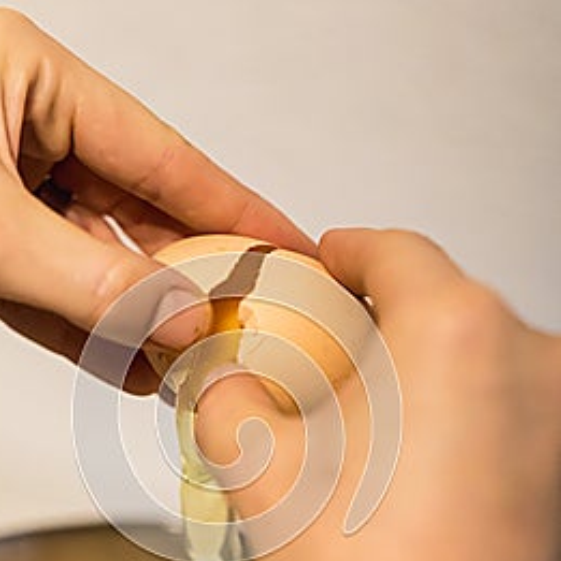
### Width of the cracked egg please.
1.7 in

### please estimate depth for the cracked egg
20.5 in

